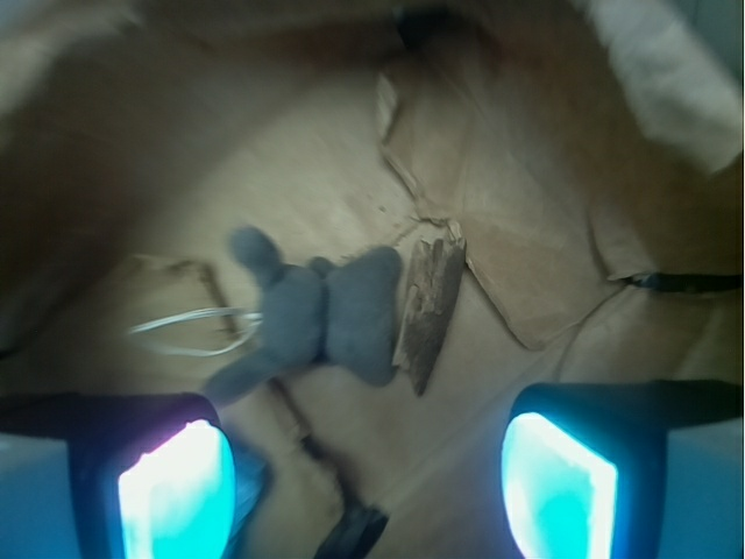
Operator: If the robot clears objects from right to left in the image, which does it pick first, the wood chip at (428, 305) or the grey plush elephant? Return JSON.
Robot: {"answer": "the wood chip"}
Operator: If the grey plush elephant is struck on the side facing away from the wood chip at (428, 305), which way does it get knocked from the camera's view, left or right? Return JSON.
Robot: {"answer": "right"}
